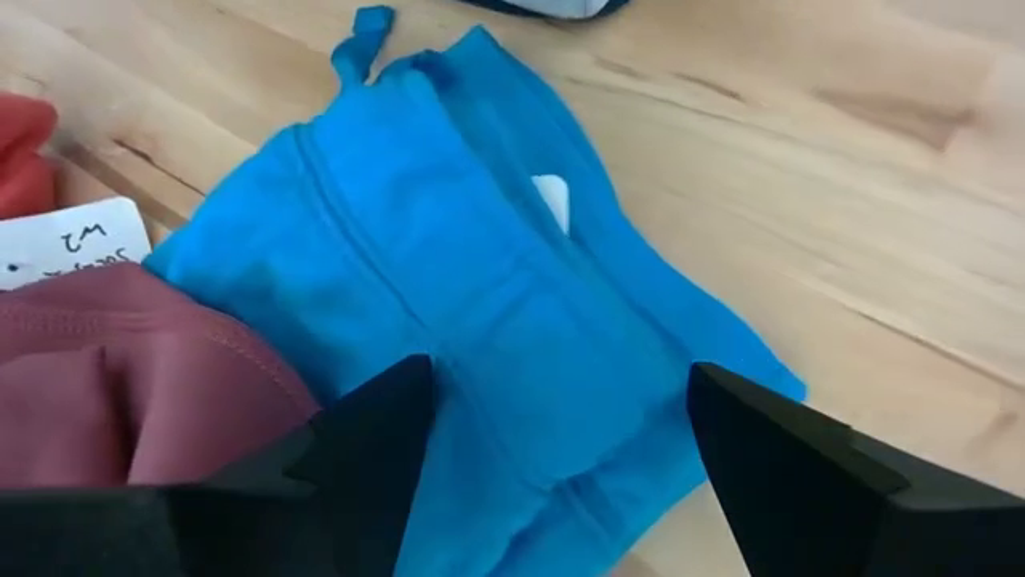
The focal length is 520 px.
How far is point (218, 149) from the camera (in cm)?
20.1
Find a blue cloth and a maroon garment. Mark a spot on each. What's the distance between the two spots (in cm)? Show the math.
Blue cloth: at (375, 242), depth ≈ 11.5 cm
Maroon garment: at (151, 391), depth ≈ 11.2 cm
Gap in the image plane ≈ 5.9 cm
Depth gap = 11.5 - 11.2 = 0.3 cm
Total distance = √(gap in the image plane² + depth gap²) = √(5.9² + 0.3²) = 5.9 cm
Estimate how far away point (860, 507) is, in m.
0.062
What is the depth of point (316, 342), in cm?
11.6
